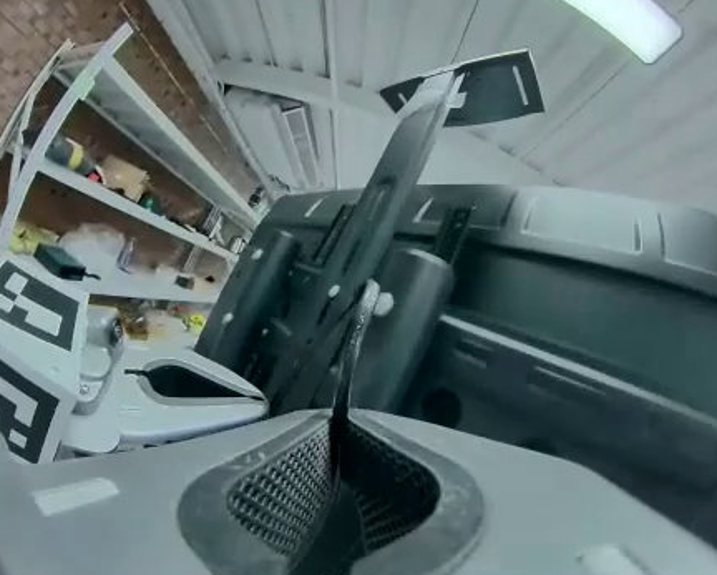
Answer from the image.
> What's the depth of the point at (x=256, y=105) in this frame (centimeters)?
I'd estimate 166.2 centimeters.
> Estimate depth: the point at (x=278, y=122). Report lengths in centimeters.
Estimated at 179.8 centimeters.
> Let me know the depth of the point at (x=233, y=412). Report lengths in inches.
5.8 inches from the camera.
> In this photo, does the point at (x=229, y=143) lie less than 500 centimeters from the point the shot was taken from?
Yes
